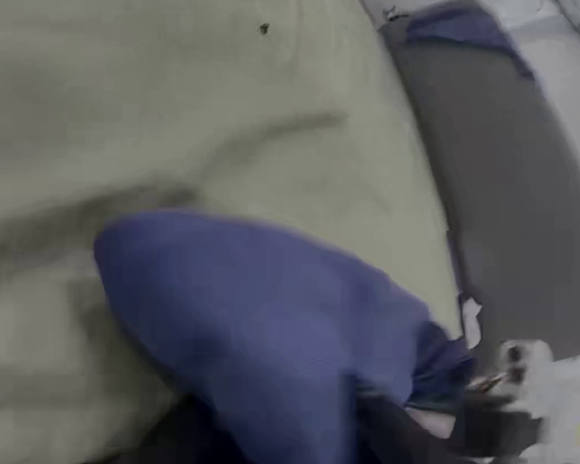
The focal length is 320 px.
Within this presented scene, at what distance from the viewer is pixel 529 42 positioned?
17.391 ft

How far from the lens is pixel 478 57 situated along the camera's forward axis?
3.042 feet

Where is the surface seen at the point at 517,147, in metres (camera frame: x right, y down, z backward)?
(0.702, -0.260, -0.812)

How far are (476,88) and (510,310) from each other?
735mm

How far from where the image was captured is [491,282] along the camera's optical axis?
2.602 ft

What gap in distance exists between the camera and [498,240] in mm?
805

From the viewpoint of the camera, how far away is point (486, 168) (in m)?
0.87

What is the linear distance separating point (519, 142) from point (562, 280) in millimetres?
436

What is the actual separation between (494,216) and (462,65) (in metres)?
0.57

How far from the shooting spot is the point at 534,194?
76.1 cm

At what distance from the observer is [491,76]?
89.1cm

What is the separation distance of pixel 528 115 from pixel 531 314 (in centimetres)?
61.1

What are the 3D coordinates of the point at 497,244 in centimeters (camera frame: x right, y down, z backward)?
(59.9, 3.7, -80.4)

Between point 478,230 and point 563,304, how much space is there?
1.109ft

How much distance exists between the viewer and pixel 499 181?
0.83 metres

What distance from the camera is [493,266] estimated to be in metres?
0.80

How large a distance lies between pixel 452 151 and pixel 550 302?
557 mm

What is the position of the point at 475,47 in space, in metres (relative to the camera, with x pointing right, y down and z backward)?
(0.694, -0.685, -0.940)
